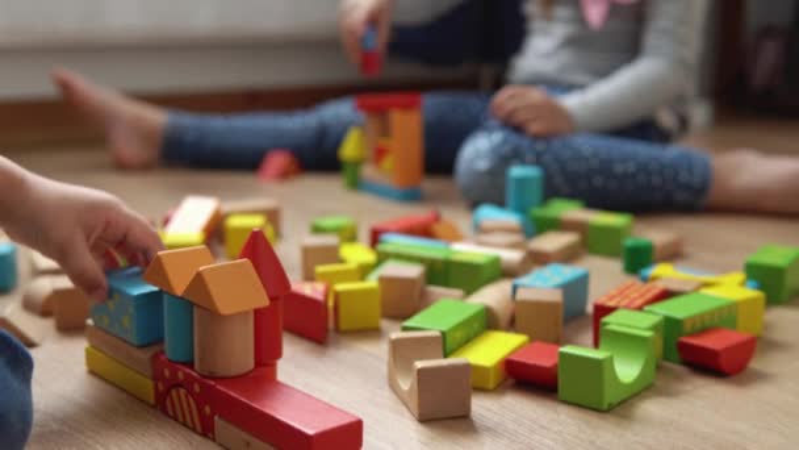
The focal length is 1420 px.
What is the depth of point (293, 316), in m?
0.809
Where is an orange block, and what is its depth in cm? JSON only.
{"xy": [228, 288], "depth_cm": 64.4}
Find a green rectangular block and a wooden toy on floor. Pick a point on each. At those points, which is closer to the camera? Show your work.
Green rectangular block: at (691, 319), depth ≈ 75.9 cm
Wooden toy on floor: at (393, 145), depth ≈ 117.7 cm
Depths: 75.9 < 117.7
Answer: green rectangular block
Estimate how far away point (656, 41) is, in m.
1.171
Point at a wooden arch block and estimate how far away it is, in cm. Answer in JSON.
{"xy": [429, 376], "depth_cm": 68.4}
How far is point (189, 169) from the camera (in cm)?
136.2
